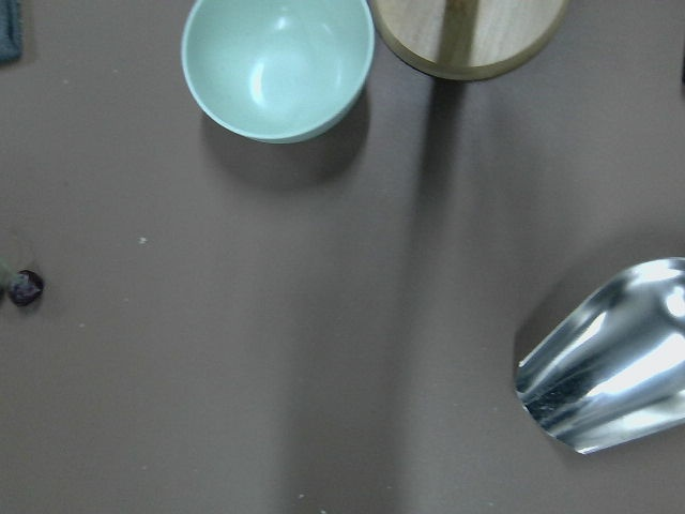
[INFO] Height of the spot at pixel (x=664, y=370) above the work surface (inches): 0.8
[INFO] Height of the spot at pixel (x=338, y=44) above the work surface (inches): 0.7
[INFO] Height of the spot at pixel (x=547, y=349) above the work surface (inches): 0.7
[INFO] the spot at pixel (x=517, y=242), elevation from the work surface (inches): 0.0
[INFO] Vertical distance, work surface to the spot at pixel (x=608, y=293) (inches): 1.0
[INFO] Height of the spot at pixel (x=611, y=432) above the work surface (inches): 0.7
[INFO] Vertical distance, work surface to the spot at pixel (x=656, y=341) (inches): 0.8
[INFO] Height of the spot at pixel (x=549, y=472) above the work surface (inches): 0.0
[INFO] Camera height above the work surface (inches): 14.4
